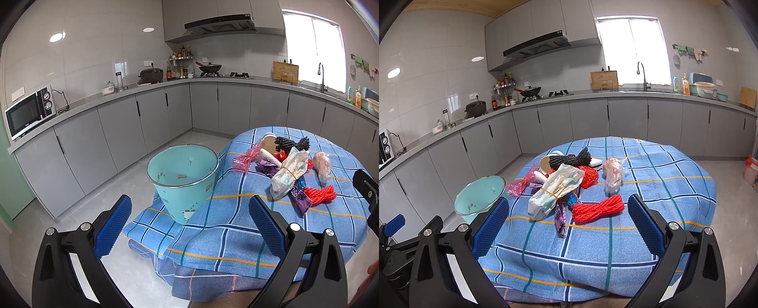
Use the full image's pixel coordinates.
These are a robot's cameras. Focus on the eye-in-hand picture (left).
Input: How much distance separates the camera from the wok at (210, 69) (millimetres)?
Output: 1670 millimetres.
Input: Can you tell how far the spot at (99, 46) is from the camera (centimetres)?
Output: 109.6 centimetres.
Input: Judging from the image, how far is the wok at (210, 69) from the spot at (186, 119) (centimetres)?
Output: 77.0 centimetres.
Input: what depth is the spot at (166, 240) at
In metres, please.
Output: 0.441 metres.
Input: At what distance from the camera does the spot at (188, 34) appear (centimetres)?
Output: 156.5 centimetres.
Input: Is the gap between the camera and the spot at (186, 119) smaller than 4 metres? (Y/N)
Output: Y.
